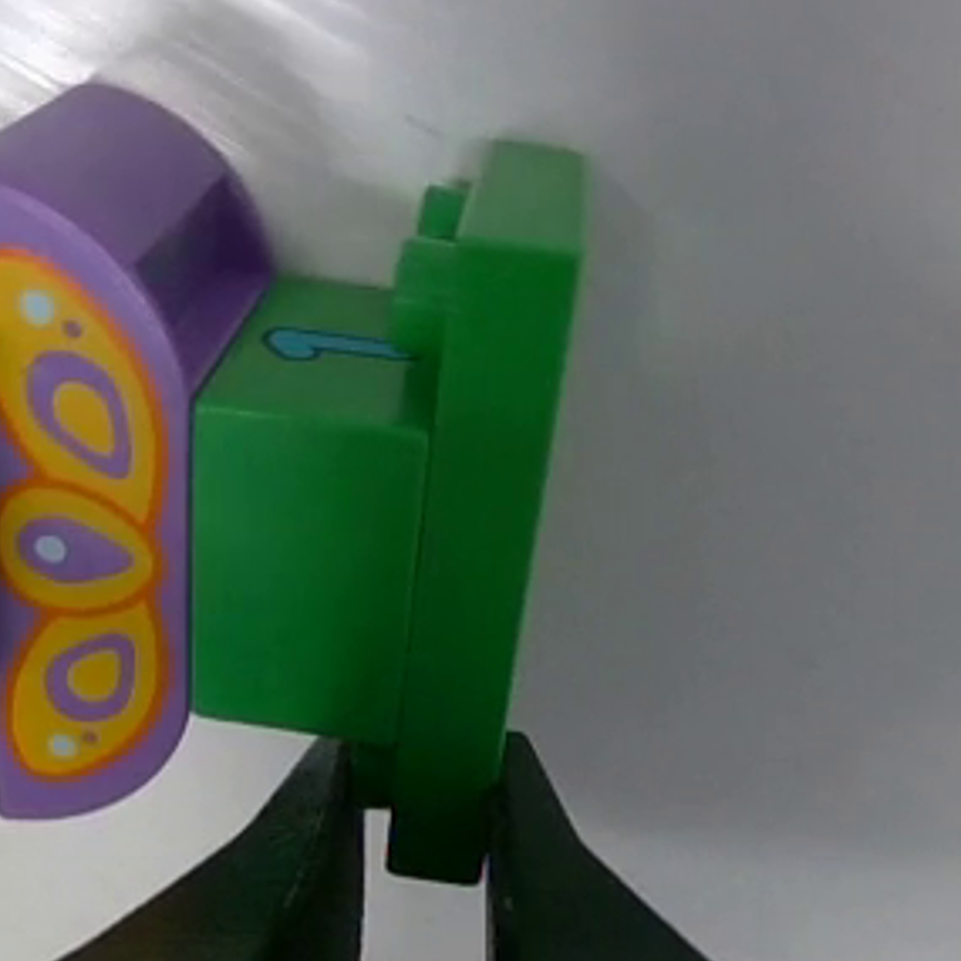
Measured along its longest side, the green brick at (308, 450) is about 4.4 cm.
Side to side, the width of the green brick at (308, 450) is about 2.0 cm.
